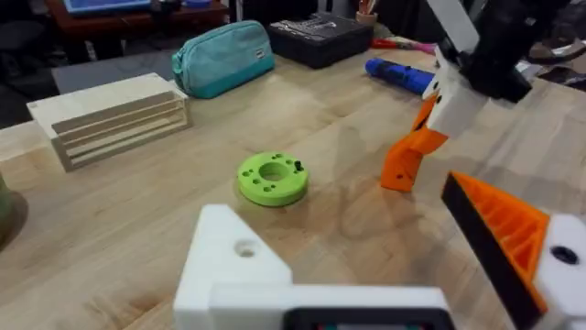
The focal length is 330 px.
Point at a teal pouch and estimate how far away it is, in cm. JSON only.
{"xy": [220, 56], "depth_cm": 60.4}
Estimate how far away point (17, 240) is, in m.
0.341
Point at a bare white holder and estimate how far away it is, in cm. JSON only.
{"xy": [233, 266], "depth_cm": 10.3}
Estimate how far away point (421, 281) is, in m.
0.331
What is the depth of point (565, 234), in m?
0.115
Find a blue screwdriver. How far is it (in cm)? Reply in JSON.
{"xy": [397, 75], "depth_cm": 67.5}
